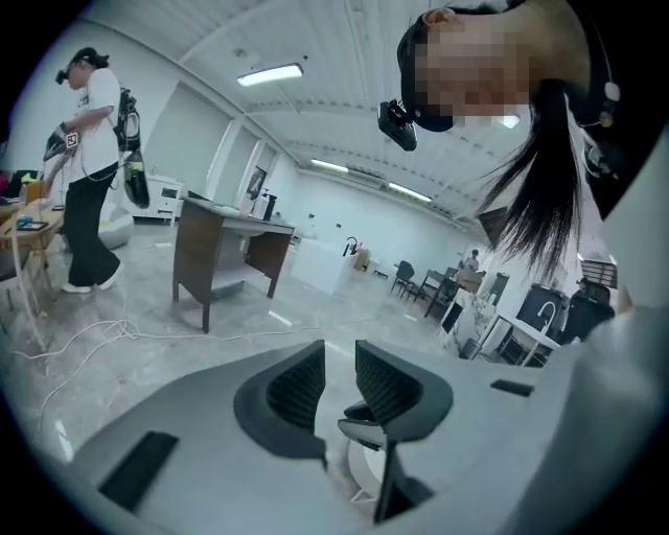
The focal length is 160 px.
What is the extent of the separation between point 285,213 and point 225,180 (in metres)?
2.062

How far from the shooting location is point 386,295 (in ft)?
9.980

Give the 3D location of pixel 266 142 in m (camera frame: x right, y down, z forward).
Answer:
(-1.825, -3.196, 3.323)

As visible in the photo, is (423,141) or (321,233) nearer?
(423,141)

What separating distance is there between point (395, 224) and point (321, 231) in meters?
2.145

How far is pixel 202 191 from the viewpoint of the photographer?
102.13 inches

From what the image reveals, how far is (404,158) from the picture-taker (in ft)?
8.969

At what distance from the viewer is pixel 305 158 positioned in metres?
4.123

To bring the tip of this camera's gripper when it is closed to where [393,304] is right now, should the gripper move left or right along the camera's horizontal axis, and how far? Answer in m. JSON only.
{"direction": "right", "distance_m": 1.015}

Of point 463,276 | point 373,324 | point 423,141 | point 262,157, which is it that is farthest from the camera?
point 262,157

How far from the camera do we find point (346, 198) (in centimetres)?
432.3

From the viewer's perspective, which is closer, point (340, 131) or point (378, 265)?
point (340, 131)

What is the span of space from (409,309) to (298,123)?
4368 mm

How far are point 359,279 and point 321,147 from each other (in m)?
3.467

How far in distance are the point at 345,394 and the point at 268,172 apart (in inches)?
202.91

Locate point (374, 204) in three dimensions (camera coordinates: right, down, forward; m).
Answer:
(1.102, -1.689, 4.205)

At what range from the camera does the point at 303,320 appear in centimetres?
132.9

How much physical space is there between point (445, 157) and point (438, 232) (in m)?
2.319

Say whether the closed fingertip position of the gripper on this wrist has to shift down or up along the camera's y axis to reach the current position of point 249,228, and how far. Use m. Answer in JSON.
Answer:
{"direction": "up", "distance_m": 0.260}

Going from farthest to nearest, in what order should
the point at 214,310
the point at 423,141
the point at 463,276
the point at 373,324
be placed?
the point at 463,276 → the point at 423,141 → the point at 373,324 → the point at 214,310

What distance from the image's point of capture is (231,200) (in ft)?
11.112

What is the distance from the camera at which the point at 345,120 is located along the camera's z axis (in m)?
2.212

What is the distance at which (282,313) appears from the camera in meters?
1.292

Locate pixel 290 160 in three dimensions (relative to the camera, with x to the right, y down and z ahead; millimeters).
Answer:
(-1421, -3245, 4292)

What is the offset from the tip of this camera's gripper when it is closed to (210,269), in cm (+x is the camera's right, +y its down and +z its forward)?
(-65.1, -2.7, 57.5)

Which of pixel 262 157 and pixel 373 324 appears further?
pixel 262 157

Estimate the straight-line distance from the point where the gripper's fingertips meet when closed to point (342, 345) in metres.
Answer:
1.248
